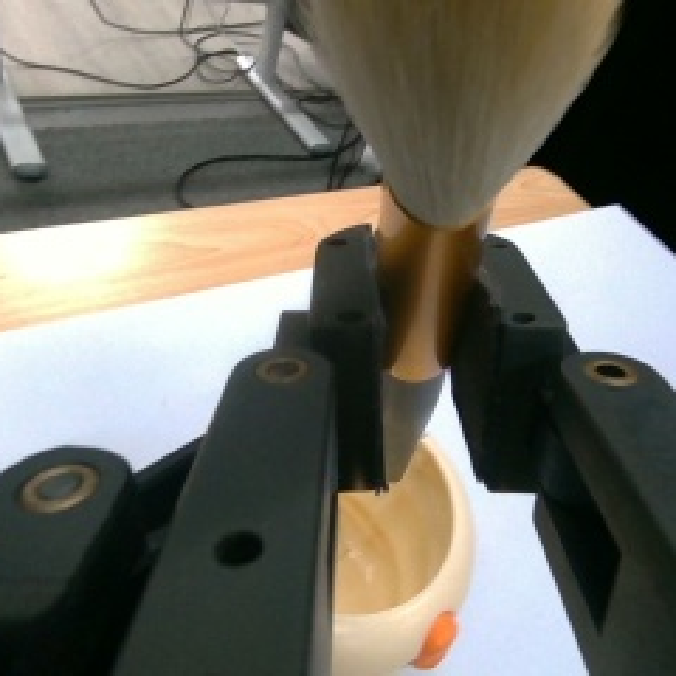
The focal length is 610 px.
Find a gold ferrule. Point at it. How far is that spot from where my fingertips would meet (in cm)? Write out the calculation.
Where the fingertips would meet: pixel (404, 311), depth ≈ 10.8 cm
Gold ferrule: pixel (429, 257), depth ≈ 9.3 cm
Forward = object depth - fingertip depth = 9.3 - 10.8 = -1.5 cm
Right of the fingertips ≈ 0.3 cm
Down from the fingertips ≈ -0.8 cm
Straight-line distance = sqrt(forward^2 + right^2 + down^2) = sqrt((-1.5)^2 + 0.3^2 + (-0.8)^2) = 1.7 cm
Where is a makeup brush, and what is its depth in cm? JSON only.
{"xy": [457, 74], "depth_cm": 7.0}
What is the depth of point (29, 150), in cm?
131.0
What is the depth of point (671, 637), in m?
0.055
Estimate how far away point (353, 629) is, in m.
0.172
